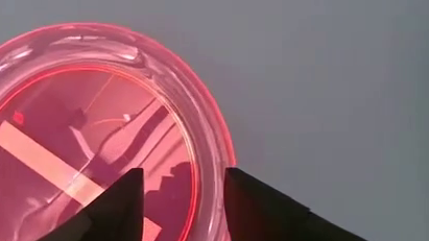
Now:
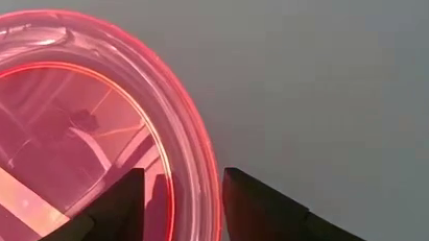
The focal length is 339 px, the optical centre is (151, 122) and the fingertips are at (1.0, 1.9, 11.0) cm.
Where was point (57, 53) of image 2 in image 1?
[99, 59]
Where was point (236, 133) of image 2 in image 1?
[250, 128]
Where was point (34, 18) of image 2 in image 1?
[79, 30]
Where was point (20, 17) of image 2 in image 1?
[66, 29]
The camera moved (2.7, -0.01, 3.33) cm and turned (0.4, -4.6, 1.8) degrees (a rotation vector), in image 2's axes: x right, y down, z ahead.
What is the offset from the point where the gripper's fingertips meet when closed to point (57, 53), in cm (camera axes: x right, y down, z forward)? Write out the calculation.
In image 1: (99, 59)
Lens distortion: small
With the camera's turn undone = (99, 59) rotated by (-0.4, 4.6, -1.8) degrees = (125, 63)
Shift in x = 125 - 57 = 68 px
Pixels from centre = 125 - 151 = -26 px
Depth = (focal length × move right - pixels from centre × move ahead) / shift = (339 × 2.7 - (-26) × 3.33) / 68 = (915.3 - (-86.58)) / 68 = 1001.88 / 68 = 14.7 cm
Right of the camera = (x - centre x) × depth / focal length = (57 - 151) × 14.7 / 339 = -4.1 cm
Down from the camera = (y - centre y) × depth / focal length = (53 - 122) × 14.7 / 339 = -3.0 cm
Offset = (right, down, depth) - fingertips = (-4.1, -3.0, 14.7) - (1.0, 1.9, 11.0) = (-5.1, -4.9, 3.7) cm
Between the fingers? no
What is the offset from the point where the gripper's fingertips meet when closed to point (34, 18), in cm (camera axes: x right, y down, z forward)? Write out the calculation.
In image 1: (79, 30)
Lens distortion: small
With the camera's turn undone = (79, 30) rotated by (-0.4, 4.6, -1.8) degrees = (104, 36)
Shift in x = 104 - 34 = 70 px
Pixels from centre = 104 - 151 = -47 px
Depth = (focal length × move right - pixels from centre × move ahead) / shift = (339 × 2.7 - (-47) × 3.33) / 70 = (915.3 - (-156.51)) / 70 = 1071.81 / 70 = 15.3 cm
Right of the camera = (x - centre x) × depth / focal length = (34 - 151) × 15.3 / 339 = -5.3 cm
Down from the camera = (y - centre y) × depth / focal length = (18 - 122) × 15.3 / 339 = -4.7 cm
Offset = (right, down, depth) - fingertips = (-5.3, -4.7, 15.3) - (1.0, 1.9, 11.0) = (-6.3, -6.6, 4.3) cm
Between the fingers? no
